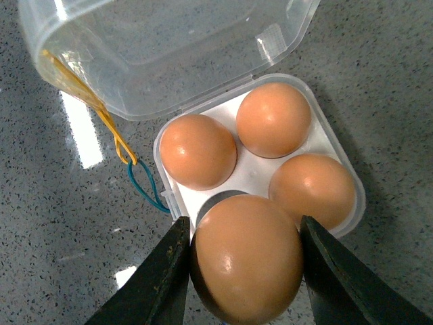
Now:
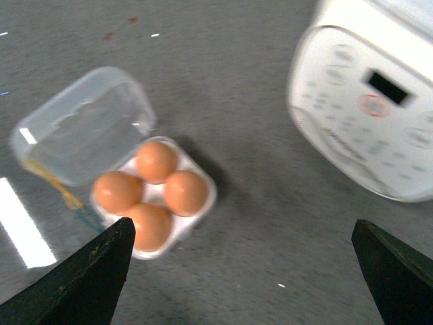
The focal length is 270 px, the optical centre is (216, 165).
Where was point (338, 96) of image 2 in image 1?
out of view
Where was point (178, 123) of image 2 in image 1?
[313, 60]
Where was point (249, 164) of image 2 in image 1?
[413, 168]
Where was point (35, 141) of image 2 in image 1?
[67, 16]
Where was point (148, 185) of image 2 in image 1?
[247, 154]
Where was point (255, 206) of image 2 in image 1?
[401, 243]
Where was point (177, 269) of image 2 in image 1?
hidden
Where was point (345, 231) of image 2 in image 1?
out of view
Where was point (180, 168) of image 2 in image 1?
[309, 143]
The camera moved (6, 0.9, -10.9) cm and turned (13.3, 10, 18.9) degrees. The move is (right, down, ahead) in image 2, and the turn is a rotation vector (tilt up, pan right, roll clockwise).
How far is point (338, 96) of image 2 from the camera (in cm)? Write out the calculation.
Match in image 1: out of view, so can't triangulate
Estimated depth ≈ 20.7 cm
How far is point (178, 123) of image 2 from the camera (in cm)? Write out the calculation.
Match in image 1: (313, 60)
Lens distortion: small
Without the rotation = (313, 60) rotated by (-13.3, -10, -18.9) degrees = (233, 113)
Parallax in x = 233 - 178 = 55 px
Pixels from centre = 233 - 216 = 17 px
Depth = (focal length · move right - pixels from centre · move ahead) / parallax = (270 · 6 - 17 · (-10.9)) / 55 = (1620 - (-185.3)) / 55 = 1805.3 / 55 = 32.8 cm
